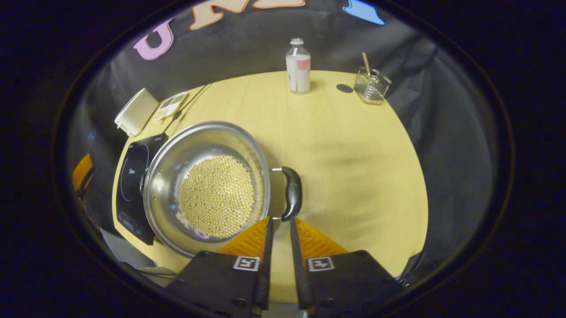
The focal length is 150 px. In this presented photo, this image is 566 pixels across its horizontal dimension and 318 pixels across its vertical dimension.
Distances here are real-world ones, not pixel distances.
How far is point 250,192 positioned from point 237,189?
2.8 cm

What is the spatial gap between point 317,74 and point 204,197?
0.56 m

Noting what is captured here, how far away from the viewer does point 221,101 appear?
381 millimetres

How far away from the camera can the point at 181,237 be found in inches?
6.70

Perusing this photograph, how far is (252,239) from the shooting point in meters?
0.10

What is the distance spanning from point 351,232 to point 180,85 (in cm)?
80.1

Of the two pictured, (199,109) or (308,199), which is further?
(199,109)

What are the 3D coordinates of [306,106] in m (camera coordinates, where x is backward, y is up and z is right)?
(-0.335, 0.164, 0.057)

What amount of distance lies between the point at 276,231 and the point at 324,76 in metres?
0.54

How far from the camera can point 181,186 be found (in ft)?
0.82

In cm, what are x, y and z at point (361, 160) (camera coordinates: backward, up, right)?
(-25.7, 0.4, 15.7)

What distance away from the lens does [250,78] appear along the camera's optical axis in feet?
1.42

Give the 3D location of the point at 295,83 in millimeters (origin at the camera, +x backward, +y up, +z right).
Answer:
(-321, 238, 31)

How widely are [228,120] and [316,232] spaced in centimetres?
34.5

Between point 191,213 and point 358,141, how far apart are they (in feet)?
1.30

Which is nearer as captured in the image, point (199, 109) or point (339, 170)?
point (339, 170)

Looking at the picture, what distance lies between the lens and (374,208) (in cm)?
21.2

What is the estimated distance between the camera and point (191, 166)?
264mm

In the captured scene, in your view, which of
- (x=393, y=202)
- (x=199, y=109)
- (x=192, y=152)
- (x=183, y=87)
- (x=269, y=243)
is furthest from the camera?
(x=183, y=87)

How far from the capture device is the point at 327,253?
0.08 m

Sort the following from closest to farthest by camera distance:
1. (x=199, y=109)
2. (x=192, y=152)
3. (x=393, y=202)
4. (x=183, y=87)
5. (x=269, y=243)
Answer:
(x=269, y=243), (x=393, y=202), (x=192, y=152), (x=199, y=109), (x=183, y=87)

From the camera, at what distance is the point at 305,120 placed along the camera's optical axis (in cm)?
31.4
